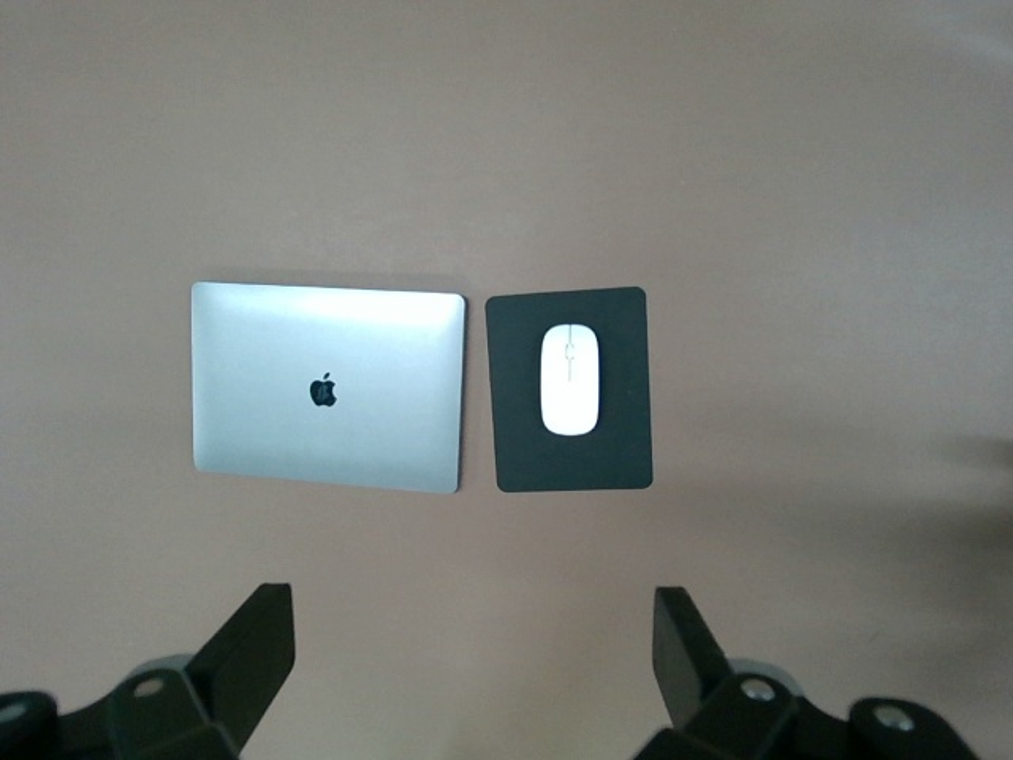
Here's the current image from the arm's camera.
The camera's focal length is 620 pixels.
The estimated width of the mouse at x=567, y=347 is 59mm.
